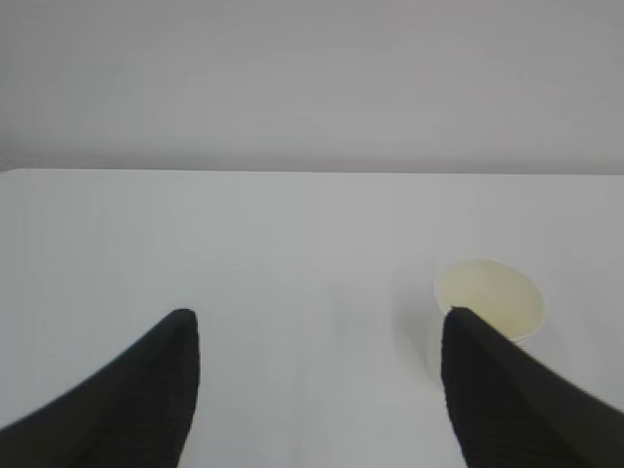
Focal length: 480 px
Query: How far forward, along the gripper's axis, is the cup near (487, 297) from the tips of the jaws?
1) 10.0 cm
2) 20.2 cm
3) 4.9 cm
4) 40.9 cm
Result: 2)
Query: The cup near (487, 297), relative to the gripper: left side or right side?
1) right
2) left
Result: 1)
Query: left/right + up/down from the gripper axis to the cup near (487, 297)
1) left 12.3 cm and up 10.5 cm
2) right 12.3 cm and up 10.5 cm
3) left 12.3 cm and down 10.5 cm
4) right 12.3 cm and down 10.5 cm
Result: 4)
